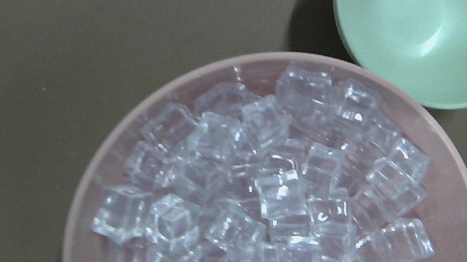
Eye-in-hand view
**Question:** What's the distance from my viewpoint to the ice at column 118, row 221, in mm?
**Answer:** 220 mm

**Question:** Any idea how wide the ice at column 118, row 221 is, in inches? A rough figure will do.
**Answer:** 1 in

